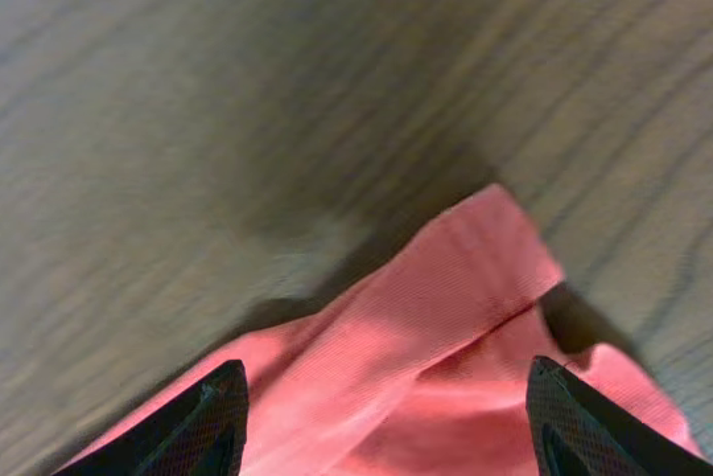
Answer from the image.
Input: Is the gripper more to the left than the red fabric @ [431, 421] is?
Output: Yes
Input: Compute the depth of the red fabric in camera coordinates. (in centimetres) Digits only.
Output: 14.0
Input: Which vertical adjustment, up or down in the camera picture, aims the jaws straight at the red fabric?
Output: down
